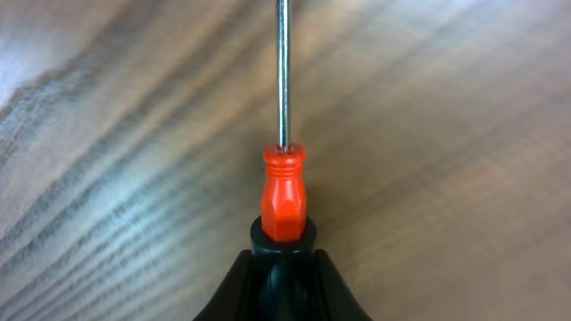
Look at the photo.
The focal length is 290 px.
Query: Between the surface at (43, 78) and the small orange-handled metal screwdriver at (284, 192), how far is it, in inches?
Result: 2.7 inches
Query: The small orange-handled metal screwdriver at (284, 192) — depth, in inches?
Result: 2.9 inches
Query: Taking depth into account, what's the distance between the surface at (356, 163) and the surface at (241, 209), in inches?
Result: 1.6 inches
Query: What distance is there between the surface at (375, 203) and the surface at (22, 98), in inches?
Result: 4.2 inches
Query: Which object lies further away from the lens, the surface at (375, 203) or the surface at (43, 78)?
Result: the surface at (375, 203)
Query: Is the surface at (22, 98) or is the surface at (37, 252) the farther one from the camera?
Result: the surface at (37, 252)
